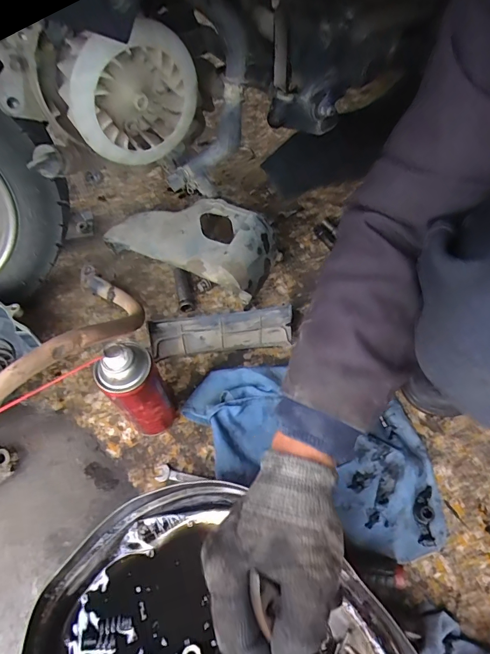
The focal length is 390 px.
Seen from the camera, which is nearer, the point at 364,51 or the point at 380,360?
the point at 380,360

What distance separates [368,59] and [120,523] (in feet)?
1.981

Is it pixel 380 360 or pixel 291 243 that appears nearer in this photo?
pixel 380 360

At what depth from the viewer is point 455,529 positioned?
0.444 metres

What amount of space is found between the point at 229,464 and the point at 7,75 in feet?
1.479

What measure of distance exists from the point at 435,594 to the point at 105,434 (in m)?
0.416

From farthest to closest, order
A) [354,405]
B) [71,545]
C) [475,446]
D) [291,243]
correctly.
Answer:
[291,243]
[475,446]
[71,545]
[354,405]

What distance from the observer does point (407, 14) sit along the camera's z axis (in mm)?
490

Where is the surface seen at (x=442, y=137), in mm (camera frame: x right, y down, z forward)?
(117, -112, 234)

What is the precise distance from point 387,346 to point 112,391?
260mm

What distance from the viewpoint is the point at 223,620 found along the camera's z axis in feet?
0.722

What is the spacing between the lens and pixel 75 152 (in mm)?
407

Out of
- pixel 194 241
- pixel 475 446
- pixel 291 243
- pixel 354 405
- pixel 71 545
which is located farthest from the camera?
pixel 291 243

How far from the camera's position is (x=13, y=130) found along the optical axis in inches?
16.80

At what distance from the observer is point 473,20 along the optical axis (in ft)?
0.653

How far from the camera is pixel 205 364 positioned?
56.5cm

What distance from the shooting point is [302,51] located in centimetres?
41.5

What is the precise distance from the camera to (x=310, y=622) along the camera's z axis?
0.684 feet

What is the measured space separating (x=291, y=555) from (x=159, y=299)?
47.2 centimetres

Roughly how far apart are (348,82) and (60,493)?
610 millimetres

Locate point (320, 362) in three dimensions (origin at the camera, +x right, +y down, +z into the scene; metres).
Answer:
(0.051, 0.024, 0.271)

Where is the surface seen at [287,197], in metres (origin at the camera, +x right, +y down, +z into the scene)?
(0.080, -0.244, 0.746)
